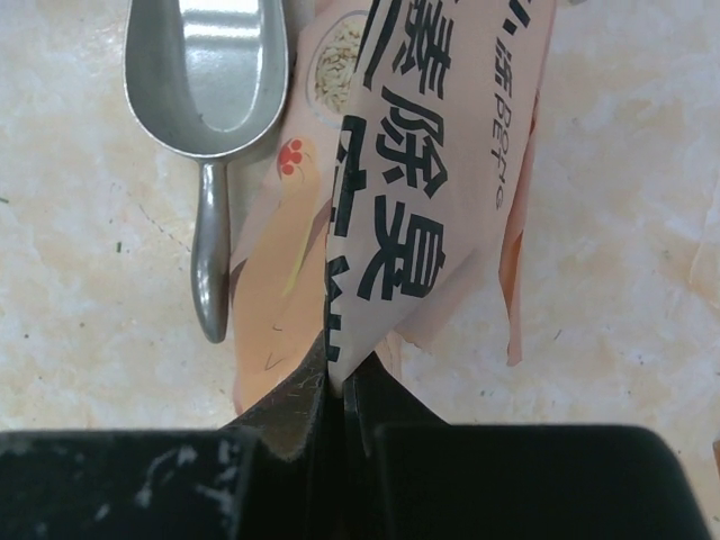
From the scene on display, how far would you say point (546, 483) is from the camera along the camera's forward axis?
31 millimetres

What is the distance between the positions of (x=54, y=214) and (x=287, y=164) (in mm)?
143

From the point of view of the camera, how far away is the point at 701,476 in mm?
319

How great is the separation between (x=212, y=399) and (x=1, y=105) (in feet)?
0.68

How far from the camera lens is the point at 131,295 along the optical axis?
11.34 inches

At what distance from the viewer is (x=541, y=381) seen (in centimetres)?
30.6

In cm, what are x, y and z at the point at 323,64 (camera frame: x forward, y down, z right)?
(24.8, -10.5, -1.9)

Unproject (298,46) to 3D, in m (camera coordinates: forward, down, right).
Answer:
(0.265, -0.122, -0.034)

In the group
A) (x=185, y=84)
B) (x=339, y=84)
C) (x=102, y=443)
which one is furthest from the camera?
(x=185, y=84)

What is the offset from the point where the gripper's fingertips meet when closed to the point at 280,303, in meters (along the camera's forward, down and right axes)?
(0.111, -0.004, -0.038)

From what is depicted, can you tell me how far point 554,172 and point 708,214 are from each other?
0.333ft

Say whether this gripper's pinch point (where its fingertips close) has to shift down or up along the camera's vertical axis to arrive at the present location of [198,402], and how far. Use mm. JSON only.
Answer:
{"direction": "down", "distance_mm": 60}

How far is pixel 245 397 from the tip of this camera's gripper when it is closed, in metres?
0.16

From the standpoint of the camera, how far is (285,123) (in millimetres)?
263

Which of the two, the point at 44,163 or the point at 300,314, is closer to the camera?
the point at 300,314

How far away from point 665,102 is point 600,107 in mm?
40

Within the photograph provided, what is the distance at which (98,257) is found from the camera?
11.20 inches

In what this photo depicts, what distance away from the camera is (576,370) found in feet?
1.00

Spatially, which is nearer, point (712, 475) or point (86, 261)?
point (86, 261)

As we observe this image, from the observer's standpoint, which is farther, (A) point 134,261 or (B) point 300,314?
(A) point 134,261

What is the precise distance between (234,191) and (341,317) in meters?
0.20

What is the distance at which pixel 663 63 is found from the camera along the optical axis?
0.28 metres

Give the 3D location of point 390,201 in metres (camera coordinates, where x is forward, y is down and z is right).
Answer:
(0.109, -0.015, 0.007)

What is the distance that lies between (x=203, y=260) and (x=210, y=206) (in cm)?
2.8

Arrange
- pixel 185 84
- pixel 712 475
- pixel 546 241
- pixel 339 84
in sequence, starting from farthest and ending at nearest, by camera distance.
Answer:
pixel 712 475 → pixel 546 241 → pixel 185 84 → pixel 339 84

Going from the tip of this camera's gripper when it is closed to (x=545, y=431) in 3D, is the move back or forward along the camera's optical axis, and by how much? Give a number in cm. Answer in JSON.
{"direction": "back", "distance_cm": 11.5}

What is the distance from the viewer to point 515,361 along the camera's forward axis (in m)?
0.30
